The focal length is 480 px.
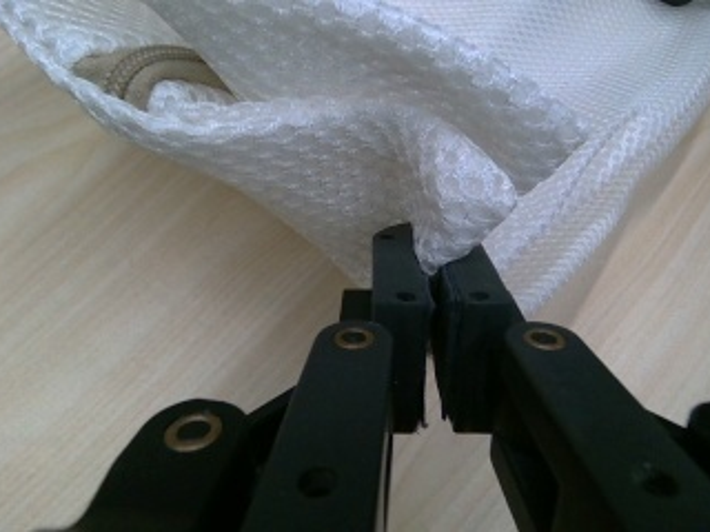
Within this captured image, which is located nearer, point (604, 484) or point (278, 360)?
point (604, 484)

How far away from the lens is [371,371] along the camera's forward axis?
67 mm

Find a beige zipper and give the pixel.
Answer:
[140, 72]

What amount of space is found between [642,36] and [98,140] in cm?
23.7

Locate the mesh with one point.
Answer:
(451,142)

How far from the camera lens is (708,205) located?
0.593 ft

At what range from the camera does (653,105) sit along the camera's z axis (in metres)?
0.191

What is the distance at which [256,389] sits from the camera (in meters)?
0.157

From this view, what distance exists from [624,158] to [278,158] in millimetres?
144

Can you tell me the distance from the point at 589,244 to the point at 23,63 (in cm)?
23.6

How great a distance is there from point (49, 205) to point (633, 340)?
0.214 metres

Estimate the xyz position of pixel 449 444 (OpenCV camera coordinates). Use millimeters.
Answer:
(30, 56, 149)

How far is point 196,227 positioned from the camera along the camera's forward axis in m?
0.178

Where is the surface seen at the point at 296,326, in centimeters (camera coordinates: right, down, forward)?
(-2.0, 2.1, 16.5)

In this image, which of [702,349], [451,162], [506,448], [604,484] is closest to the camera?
[604,484]

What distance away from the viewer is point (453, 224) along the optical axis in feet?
0.315

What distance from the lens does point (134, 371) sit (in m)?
0.160

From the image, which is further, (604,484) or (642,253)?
(642,253)

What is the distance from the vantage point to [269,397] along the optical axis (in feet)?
0.512
